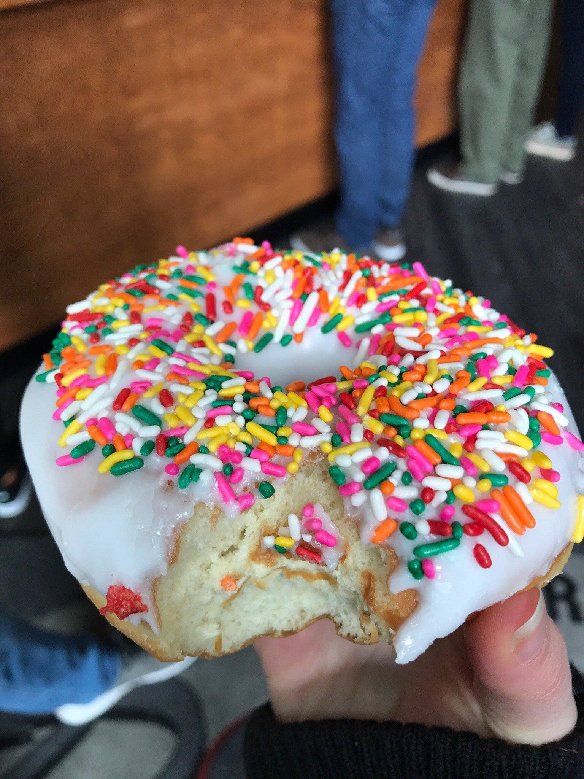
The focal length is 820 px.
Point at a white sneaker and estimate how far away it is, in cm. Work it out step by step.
Location: (118, 692)
Opposite edges: (59, 720), (195, 658)
Size in pixels = sqrt((195 - 59)^2 + (720 - 658)^2) = 149 px
Physical size: about 22.0 cm
Depth = focal length * physical size / size in pixels = 820 * 22.0 / 149 = 121.1 cm
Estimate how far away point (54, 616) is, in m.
1.297
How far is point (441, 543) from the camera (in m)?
0.710
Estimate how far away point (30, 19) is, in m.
1.421
